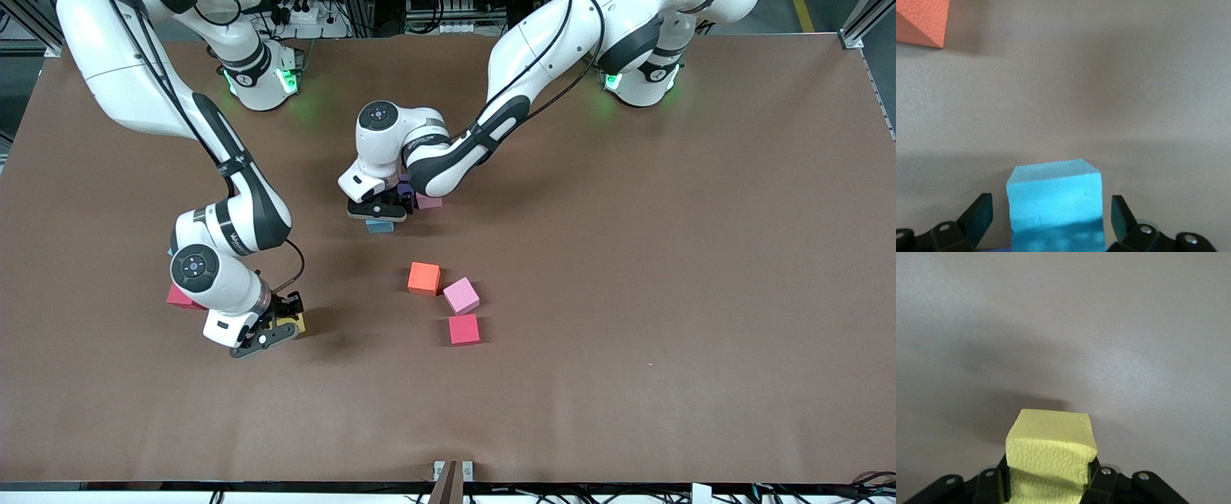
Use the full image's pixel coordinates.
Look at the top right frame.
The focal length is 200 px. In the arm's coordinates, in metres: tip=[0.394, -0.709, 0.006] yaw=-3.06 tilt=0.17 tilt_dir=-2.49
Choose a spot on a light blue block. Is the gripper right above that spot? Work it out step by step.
Light blue block: pixel (1054, 202)
Spot straight below the gripper: (1052, 205)
Error right in the picture ≈ -0.002 m
Error up in the picture ≈ 0.018 m
Picture right, in the arm's axes = (cos(yaw), sin(yaw)) = (cos(-3.06), sin(-3.06)) = (-0.997, -0.082)
Picture up, in the arm's axes = (-sin(yaw), cos(yaw)) = (0.082, -0.997)
Move = error right × picture right + error up × picture up = -0.002 × (-0.997, -0.082) + 0.018 × (0.082, -0.997) = (0.003, -0.018) m
New position = tip + move = (0.394, -0.709) + (0.003, -0.018) = (0.397, -0.727) m
Distance to move = √(0.003² + (-0.018)²) = 0.018 m
Lined up (within 0.02 m)? 0.018 < 0.02, so yes
